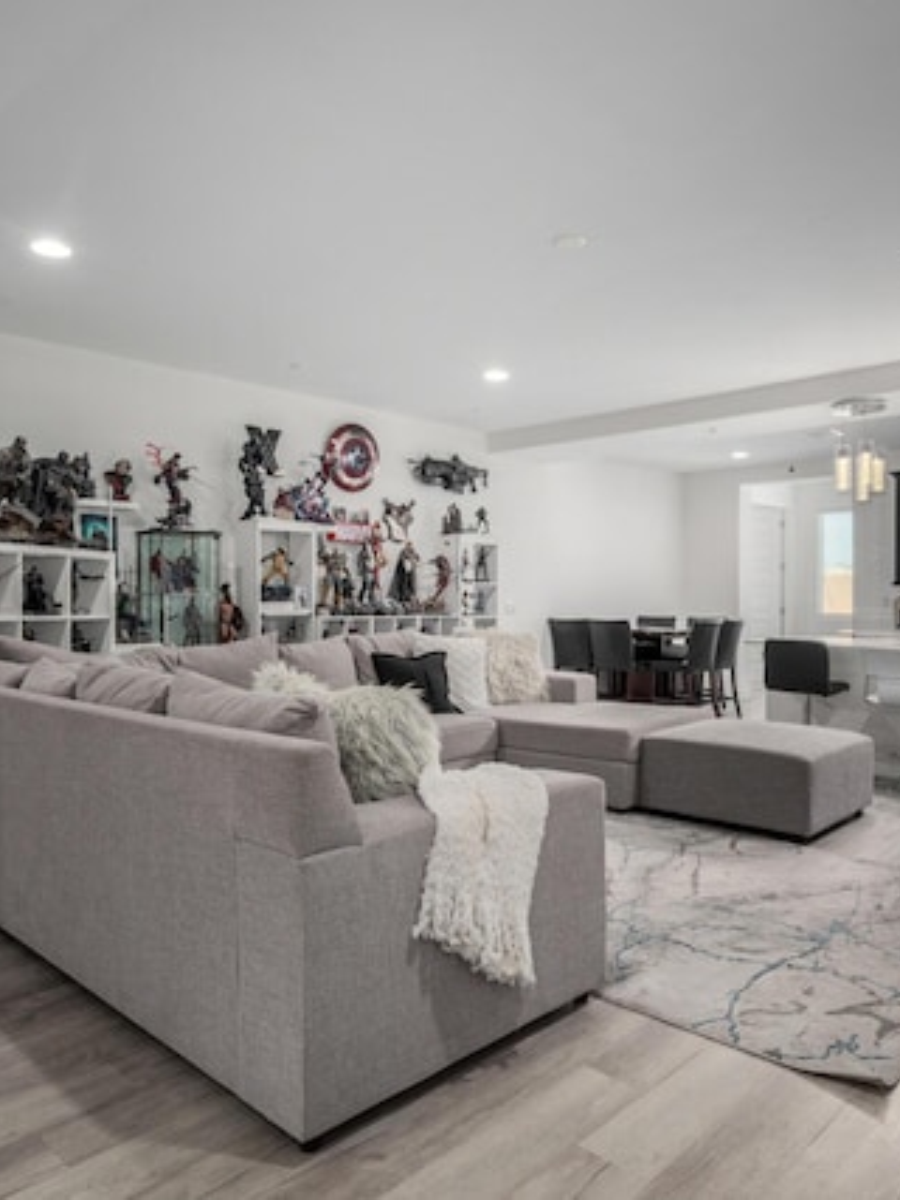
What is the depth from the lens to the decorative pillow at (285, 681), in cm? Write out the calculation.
Edges: (251, 678), (329, 686)
Physical size across the line of sight: about 31.4 cm
Size in pixels = sqrt((329 - 251)^2 + (686 - 678)^2) = 78 px
Focal length: about 880 px
Distance from the camera = focal length * physical size / size in pixels = 880 * 31.4 / 78 = 354.3 cm
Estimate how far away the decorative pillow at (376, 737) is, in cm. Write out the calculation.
Edges: (381, 685), (381, 801)
Physical size across the line of sight: about 29.3 cm
Size in pixels = 801 - 685 = 116 px
Distance from the camera = focal length * physical size / size in pixels = 880 * 29.3 / 116 = 222.3 cm
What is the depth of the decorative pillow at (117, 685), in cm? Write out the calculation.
Edges: (77, 679), (168, 694)
Physical size across the line of sight: about 27.8 cm
Size in pixels = sqrt((168 - 77)^2 + (694 - 679)^2) = 92 px
Distance from the camera = focal length * physical size / size in pixels = 880 * 27.8 / 92 = 265.9 cm
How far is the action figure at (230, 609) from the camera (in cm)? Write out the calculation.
Edges: (227, 582), (227, 643)
Physical size across the line of sight: about 40.8 cm
Size in pixels = 643 - 582 = 61 px
Distance from the camera = focal length * physical size / size in pixels = 880 * 40.8 / 61 = 588.6 cm
